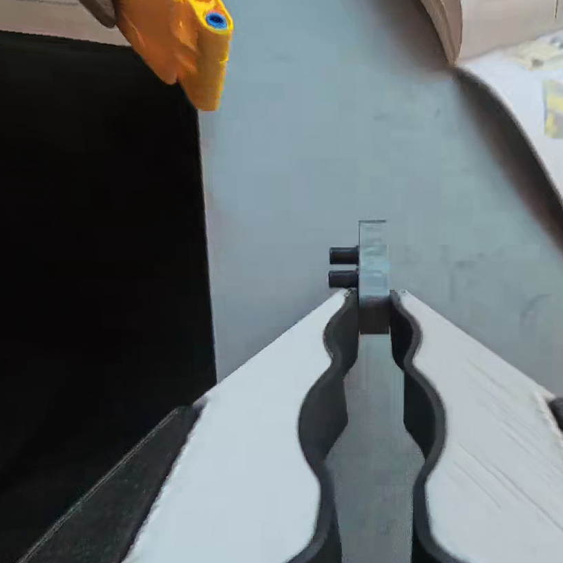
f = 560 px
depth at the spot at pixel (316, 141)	7.5 inches
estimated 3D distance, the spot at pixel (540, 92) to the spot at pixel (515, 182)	1.3 inches
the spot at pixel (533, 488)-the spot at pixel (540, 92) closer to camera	the spot at pixel (533, 488)
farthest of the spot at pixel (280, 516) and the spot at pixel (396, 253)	the spot at pixel (396, 253)
